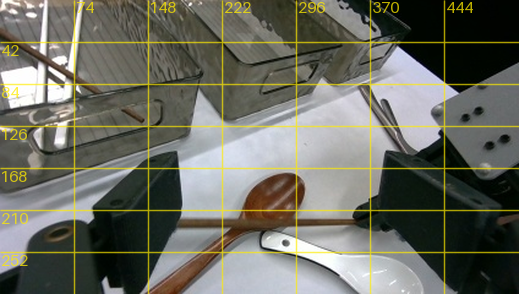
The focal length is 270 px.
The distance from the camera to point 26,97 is 23.3 cm.
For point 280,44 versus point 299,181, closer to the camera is point 299,181.
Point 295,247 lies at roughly 21.4 cm from the camera.
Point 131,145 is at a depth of 22.1 cm.
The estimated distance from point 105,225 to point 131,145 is 17.3 cm.
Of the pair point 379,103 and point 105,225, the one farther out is point 379,103.
